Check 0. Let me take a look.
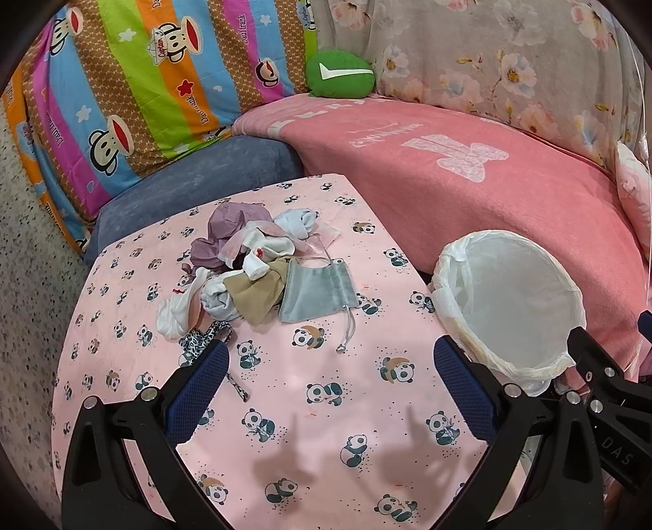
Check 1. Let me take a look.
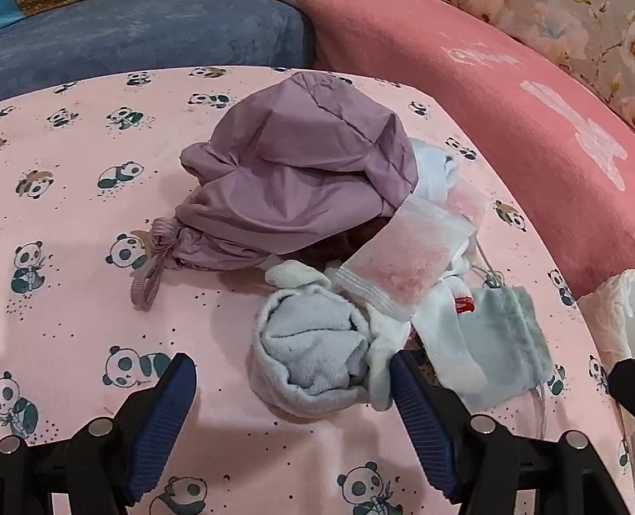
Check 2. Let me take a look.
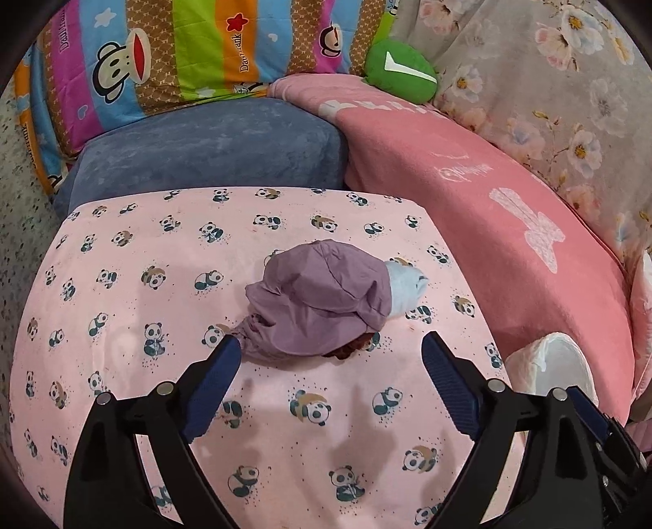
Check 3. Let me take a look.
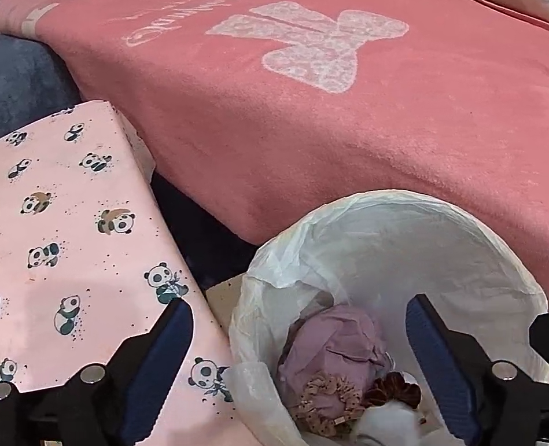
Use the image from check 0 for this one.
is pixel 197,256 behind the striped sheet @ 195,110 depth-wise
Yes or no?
No

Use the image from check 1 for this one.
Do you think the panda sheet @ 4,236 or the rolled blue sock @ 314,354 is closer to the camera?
rolled blue sock

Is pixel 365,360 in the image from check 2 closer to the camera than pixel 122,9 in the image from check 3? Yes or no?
Yes

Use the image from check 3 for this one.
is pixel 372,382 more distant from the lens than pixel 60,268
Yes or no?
Yes

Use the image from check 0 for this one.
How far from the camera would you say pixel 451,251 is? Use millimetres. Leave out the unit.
307

